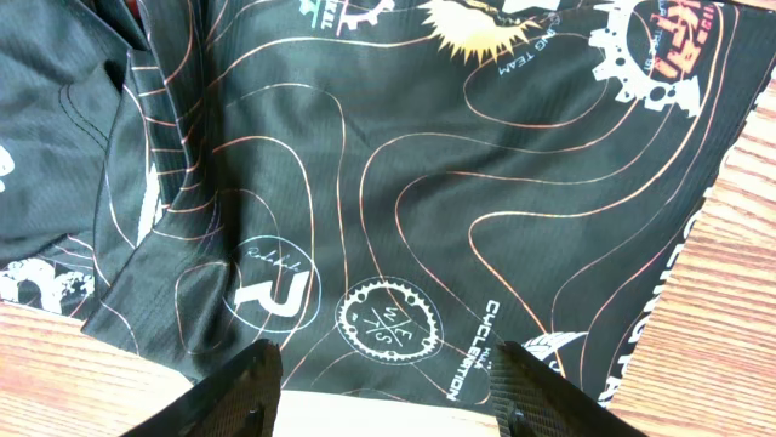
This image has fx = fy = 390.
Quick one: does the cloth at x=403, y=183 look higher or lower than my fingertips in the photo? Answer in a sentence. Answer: The cloth at x=403, y=183 is higher in the photo.
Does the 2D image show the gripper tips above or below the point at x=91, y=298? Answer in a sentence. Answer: The gripper tips appear below the point at x=91, y=298 in the 2D image.
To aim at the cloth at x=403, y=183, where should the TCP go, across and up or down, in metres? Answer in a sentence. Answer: To face the cloth at x=403, y=183 head-on, the hand should translate 0.007m right and 0.022m up.
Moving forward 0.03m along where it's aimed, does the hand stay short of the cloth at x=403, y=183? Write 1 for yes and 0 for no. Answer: 1
